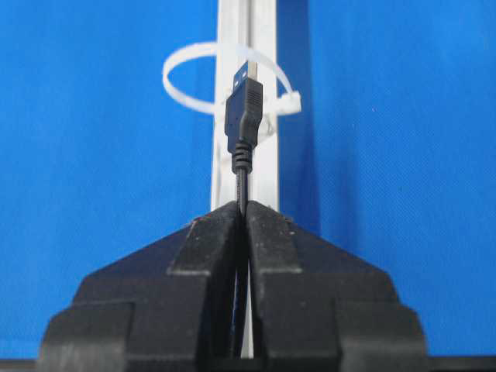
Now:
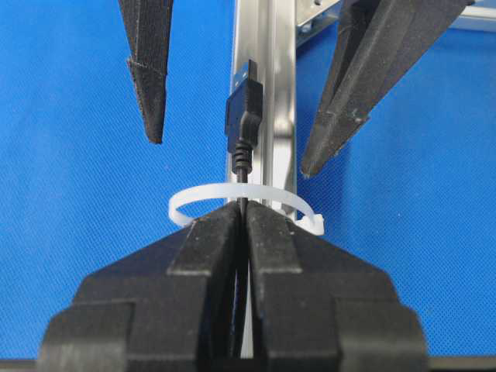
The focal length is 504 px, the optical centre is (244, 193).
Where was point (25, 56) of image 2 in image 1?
out of view
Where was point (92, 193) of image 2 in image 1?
[98, 96]
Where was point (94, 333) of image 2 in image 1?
on the gripper
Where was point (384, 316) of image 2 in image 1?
on the gripper
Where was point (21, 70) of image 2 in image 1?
out of view
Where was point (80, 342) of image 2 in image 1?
on the gripper
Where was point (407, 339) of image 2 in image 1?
on the gripper
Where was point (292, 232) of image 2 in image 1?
on the gripper
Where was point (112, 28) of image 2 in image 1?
out of view
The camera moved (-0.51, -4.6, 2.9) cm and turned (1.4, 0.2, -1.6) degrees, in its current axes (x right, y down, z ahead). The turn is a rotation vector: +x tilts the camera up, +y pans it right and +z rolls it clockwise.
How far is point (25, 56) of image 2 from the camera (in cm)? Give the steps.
Same point in image 1: out of view, so can't triangulate
Depth ~ 26.3 cm
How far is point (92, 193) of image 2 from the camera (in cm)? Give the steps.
Same point in image 1: (98, 96)
Lens distortion: small
With the camera's turn undone = (98, 96) rotated by (-1.4, -0.2, 1.6) degrees = (99, 105)
Disparity in y = 105 - 193 = -88 px
Pixels from centre = 105 - 193 = -88 px
Depth = (focal length * move down - pixels from centre * move ahead) / disparity = (504 * (-4.6) - (-88) * 2.9) / (-88) = (-2318.4 - (-255.2)) / (-88) = -2063.2 / (-88) = 23.4 cm
